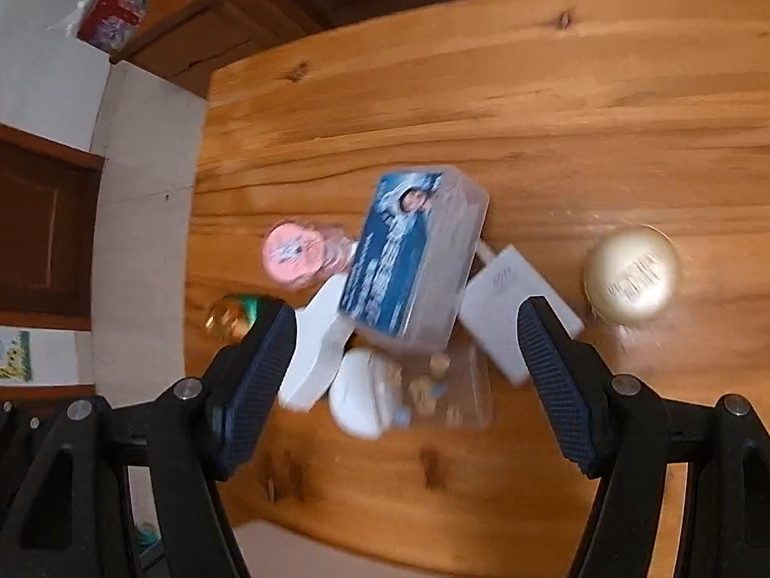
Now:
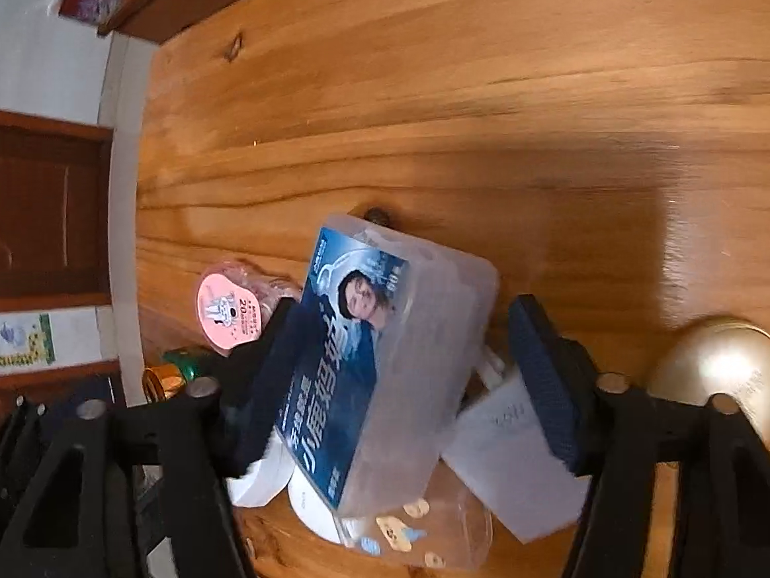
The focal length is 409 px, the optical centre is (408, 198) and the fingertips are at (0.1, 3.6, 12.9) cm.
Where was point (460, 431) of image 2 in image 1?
[469, 292]
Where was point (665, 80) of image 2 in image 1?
[586, 94]
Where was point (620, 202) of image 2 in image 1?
[562, 164]
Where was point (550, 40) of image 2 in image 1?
[518, 74]
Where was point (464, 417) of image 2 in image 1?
[471, 283]
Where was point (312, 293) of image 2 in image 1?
[376, 213]
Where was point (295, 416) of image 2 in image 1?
[360, 293]
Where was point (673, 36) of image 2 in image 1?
[592, 69]
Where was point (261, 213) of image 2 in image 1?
[320, 185]
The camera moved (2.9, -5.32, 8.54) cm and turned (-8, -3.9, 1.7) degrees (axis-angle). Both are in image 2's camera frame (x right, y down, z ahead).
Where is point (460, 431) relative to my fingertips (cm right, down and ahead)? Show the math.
Same point in image 1: (469, 292)
Lens distortion: too large to triangulate
Depth ~ 11.0 cm
Right of the camera ~ 1.6 cm
Down from the camera ~ 7.1 cm
Offset = (right, down, depth) - fingertips = (1.6, 7.1, 11.0) - (0.1, 3.6, 12.9) = (1.5, 3.5, -1.9) cm
Between the fingers? no
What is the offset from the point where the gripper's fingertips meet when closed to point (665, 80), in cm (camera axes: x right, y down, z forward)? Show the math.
Same point in image 1: (586, 94)
Lens distortion: large, but it mostly cancels out here
With the camera's turn undone = (586, 94) rotated by (8, 3.9, -1.7) degrees = (626, 20)
Disparity in y = 20 - 80 = -60 px
Pixels from centre = 20 - 198 = -178 px
Depth = (focal length * move down - pixels from centre * move ahead) / disparity = (409 * (-5.32) - (-178) * 8.54) / (-60) = (-2175.88 - (-1520.12)) / (-60) = -655.76 / (-60) = 10.9 cm
Right of the camera ~ 8.3 cm
Down from the camera ~ -3.8 cm
Offset = (right, down, depth) - fingertips = (8.3, -3.8, 10.9) - (0.1, 3.6, 12.9) = (8.2, -7.4, -2.0) cm
Between the fingers? no
